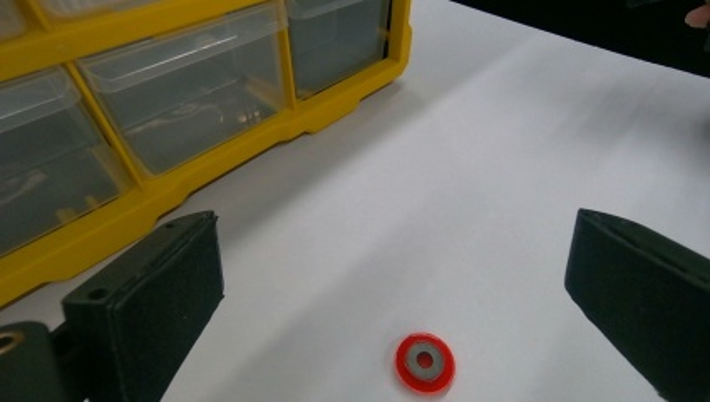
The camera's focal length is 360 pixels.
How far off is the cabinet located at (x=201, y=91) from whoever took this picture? 22.4 centimeters.
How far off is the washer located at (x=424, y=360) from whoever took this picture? 17.7 centimeters.
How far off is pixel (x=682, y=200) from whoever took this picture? 25.9 centimeters.
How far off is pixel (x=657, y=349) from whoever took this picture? 6.8 centimeters.
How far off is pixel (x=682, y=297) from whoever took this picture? 6.3 centimeters.
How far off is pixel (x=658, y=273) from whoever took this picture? 6.6 centimeters.
